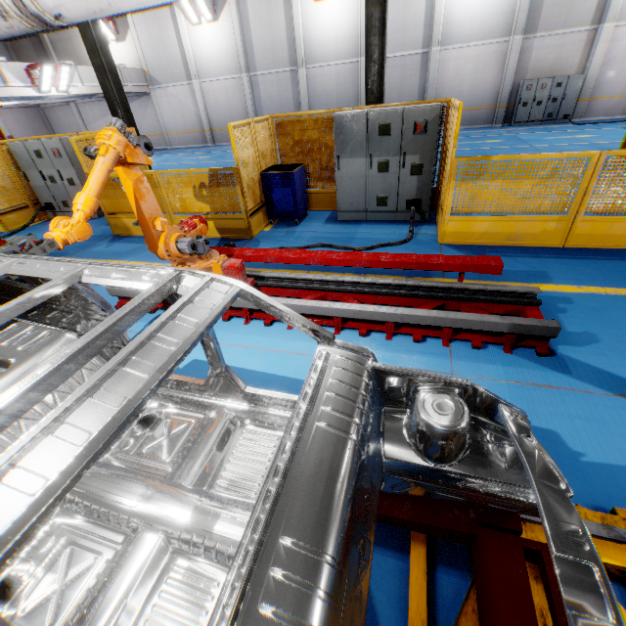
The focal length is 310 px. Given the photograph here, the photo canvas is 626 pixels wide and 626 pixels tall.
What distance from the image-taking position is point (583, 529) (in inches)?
51.4

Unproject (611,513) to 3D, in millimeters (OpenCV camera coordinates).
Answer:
(2045, 1369, 2143)

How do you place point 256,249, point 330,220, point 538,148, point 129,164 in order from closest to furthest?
point 129,164 < point 256,249 < point 330,220 < point 538,148

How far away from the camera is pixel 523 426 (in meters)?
1.69

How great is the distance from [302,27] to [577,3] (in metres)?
14.3

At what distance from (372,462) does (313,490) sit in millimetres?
525

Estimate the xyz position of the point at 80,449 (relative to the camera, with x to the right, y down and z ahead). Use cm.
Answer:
(-66, 39, 89)

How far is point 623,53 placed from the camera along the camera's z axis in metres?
16.0

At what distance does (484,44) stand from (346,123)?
57.9 ft

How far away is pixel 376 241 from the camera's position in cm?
637

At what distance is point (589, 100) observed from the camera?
17297 millimetres

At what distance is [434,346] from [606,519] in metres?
1.99

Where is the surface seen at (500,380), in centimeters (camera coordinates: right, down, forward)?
(191, 69, 318)

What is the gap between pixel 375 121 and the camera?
623 centimetres

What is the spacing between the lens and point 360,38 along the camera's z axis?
18312mm

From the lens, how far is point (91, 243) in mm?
7836

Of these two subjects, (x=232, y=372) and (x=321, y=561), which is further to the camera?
(x=232, y=372)

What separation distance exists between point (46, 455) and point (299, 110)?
82.3ft

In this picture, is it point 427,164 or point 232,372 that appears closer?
point 232,372

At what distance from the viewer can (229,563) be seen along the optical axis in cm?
181

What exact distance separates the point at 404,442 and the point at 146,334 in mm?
1521

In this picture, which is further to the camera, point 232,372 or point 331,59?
point 331,59

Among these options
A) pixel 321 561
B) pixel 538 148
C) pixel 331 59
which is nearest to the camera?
pixel 321 561
